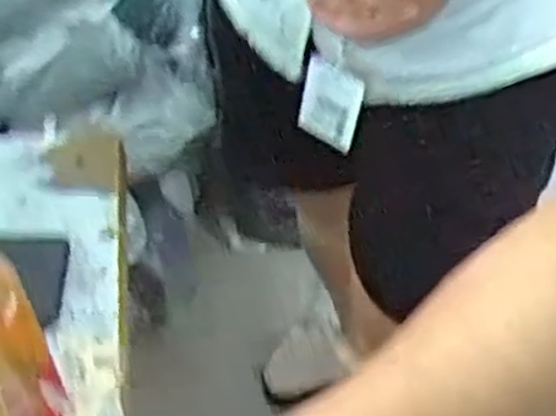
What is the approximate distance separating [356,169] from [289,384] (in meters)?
0.651

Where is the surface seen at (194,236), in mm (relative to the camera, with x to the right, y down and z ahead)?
(-151, 52, 1511)

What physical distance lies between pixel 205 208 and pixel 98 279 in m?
0.843

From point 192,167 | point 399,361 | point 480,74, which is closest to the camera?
point 399,361

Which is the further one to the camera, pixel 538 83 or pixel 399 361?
pixel 538 83

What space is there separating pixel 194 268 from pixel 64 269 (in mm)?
892

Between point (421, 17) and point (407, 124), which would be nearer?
point (421, 17)

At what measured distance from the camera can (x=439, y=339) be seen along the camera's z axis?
31.8 centimetres

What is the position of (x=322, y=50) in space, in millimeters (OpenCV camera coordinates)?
(37, -131, 705)

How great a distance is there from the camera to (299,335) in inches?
56.67

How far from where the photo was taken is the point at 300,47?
71.4 cm

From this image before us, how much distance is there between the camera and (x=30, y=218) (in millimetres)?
662

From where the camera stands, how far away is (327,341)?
4.685 ft

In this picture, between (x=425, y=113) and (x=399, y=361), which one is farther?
(x=425, y=113)

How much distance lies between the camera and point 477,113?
0.750 m

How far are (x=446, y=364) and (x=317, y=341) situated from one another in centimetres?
112.8

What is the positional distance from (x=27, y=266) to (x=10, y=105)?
0.673 metres

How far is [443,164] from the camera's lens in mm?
805

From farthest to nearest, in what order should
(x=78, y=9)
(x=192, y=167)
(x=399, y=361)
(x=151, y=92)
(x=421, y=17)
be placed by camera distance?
1. (x=192, y=167)
2. (x=151, y=92)
3. (x=78, y=9)
4. (x=421, y=17)
5. (x=399, y=361)

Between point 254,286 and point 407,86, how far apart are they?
3.082ft

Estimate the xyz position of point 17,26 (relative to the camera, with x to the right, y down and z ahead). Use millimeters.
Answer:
(-335, -234, 1098)

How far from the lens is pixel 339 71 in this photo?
70.6cm

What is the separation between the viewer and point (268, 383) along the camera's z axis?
53.81 inches
